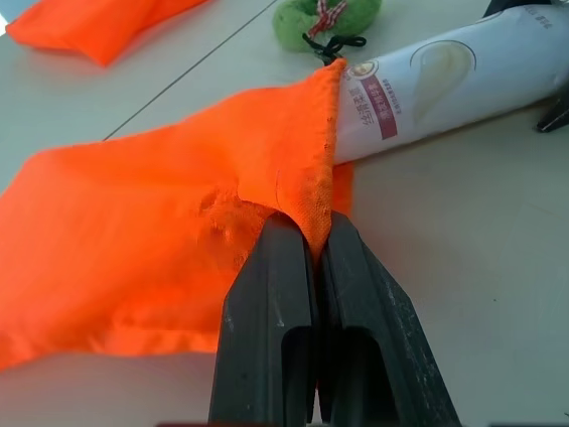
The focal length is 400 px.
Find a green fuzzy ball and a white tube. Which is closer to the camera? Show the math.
Green fuzzy ball: pixel (296, 14), depth ≈ 24.0 cm
White tube: pixel (481, 69), depth ≈ 15.5 cm
Depths: 15.5 < 24.0
Closer: white tube
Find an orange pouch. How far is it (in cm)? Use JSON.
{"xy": [92, 16], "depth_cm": 32.0}
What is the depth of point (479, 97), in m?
0.158
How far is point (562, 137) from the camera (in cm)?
16.2
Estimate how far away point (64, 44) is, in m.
0.349
